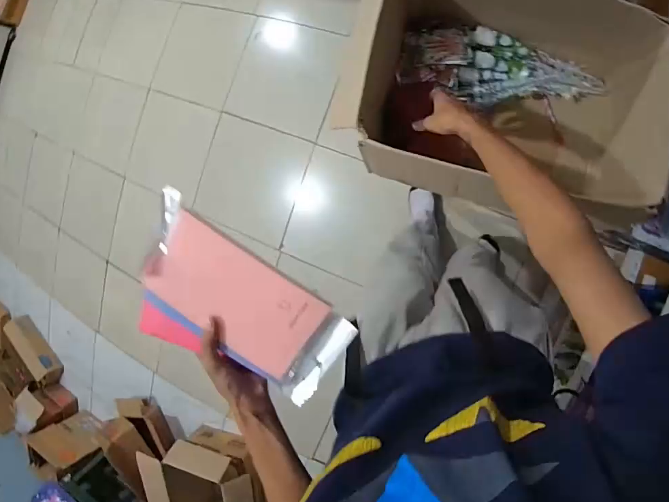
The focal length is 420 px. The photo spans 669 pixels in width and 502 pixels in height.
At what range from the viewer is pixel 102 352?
171.6 centimetres

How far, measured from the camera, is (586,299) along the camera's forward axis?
0.937 ft

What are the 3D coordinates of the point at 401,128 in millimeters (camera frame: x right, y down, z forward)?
(133, -243, 802)

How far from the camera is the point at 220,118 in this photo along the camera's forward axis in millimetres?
1510

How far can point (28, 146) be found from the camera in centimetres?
178.9

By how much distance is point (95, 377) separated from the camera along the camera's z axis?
177.8 cm

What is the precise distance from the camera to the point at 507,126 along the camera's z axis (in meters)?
0.83

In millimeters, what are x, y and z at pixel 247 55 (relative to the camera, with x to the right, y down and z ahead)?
(-343, -742, 1463)

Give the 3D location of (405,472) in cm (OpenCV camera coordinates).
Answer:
(5.6, 18.1, 30.4)

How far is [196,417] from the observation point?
1.68 metres

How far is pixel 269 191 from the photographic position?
4.904 ft

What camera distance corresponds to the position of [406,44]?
76.3cm
